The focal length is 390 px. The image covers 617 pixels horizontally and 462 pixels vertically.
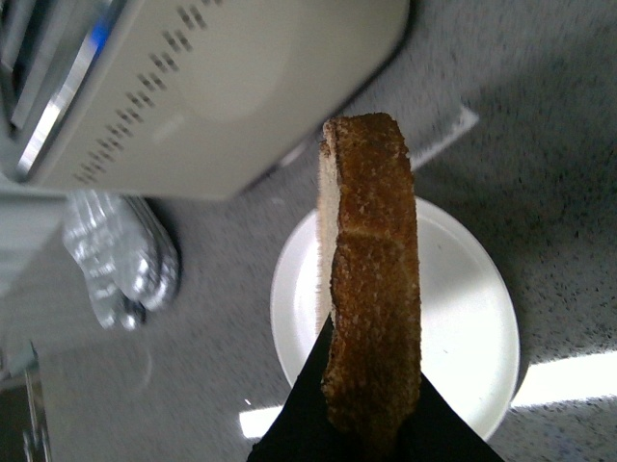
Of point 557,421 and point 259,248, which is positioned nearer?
point 557,421

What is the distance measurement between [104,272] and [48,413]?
469 millimetres

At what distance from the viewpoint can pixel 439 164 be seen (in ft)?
0.81

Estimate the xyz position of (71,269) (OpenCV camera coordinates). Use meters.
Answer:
(-0.408, 0.059, 0.656)

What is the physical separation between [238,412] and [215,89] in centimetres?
30.6

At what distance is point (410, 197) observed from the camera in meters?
0.07

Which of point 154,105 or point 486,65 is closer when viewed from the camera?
point 154,105

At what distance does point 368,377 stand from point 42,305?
88.7 centimetres

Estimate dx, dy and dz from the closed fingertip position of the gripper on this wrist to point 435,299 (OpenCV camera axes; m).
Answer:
(0.073, 0.019, 0.145)

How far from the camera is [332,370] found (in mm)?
65

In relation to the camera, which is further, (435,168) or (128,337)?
(128,337)

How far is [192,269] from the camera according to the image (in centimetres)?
42.4

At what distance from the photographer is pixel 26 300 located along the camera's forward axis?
2.715 feet

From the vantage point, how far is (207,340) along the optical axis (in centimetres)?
40.9

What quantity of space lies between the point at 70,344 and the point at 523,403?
2.326 feet

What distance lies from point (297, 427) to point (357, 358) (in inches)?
0.58

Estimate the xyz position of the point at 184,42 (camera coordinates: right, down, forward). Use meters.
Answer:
(-0.058, -0.090, 0.176)

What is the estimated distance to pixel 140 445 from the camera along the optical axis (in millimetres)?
510

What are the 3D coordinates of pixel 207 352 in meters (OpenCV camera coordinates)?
(-0.108, 0.125, 0.409)

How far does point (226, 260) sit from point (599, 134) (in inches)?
12.24

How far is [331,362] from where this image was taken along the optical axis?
0.215 ft

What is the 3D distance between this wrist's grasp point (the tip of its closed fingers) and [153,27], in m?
0.15

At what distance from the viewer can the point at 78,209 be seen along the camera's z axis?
53.5cm

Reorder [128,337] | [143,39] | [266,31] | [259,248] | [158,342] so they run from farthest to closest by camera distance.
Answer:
[128,337] > [158,342] > [259,248] > [266,31] > [143,39]

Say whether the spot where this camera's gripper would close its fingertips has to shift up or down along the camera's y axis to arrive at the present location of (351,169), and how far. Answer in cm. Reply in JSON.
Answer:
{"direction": "up", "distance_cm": 3.5}

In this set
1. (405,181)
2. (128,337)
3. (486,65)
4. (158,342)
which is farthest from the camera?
(128,337)

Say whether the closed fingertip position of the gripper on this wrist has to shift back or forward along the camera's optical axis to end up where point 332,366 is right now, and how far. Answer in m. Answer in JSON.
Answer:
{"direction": "back", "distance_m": 0.035}
